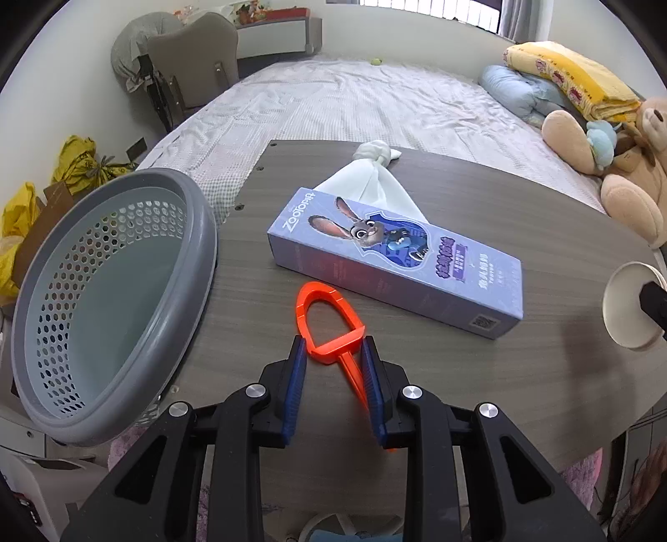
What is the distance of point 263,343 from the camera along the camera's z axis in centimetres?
13.6

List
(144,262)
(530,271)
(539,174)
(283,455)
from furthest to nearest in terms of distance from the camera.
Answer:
(539,174) > (144,262) > (530,271) > (283,455)

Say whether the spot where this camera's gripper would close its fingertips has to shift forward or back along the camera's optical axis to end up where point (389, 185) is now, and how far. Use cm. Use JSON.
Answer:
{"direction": "forward", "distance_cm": 6.3}

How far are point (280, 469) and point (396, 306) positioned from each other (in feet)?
0.365

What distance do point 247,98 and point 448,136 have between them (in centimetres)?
58.6

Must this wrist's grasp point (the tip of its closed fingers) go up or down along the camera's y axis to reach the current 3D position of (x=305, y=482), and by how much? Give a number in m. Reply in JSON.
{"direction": "down", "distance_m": 0.065}

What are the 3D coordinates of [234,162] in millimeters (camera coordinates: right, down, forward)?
(-174, -204, 391)

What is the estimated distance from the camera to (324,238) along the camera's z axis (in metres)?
0.134

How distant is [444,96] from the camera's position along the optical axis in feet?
2.269

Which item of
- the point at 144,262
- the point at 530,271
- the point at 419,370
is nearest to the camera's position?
the point at 419,370

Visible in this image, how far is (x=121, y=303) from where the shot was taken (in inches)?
10.76

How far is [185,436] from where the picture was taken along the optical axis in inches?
2.11

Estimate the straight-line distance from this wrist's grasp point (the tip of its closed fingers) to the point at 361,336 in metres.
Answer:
0.016

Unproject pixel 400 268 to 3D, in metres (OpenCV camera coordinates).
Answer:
(0.034, -0.005, 0.125)

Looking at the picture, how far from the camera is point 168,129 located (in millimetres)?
1062

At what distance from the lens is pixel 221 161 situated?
397 millimetres

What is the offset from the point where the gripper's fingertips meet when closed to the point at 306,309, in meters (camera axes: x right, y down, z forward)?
(-0.015, -0.018, 0.013)

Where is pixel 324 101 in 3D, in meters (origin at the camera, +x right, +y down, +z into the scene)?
(-0.024, -0.472, 0.560)

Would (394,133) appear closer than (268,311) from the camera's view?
No

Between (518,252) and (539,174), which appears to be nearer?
(518,252)

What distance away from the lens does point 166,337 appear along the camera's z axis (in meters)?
0.111

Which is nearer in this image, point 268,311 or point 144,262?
point 268,311

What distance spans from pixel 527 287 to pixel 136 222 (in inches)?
15.88

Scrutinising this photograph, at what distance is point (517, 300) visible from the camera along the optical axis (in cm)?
11.5

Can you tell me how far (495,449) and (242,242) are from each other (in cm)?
18.2

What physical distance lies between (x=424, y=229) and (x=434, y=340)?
0.065 metres

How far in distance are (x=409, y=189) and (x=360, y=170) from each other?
5.1 centimetres
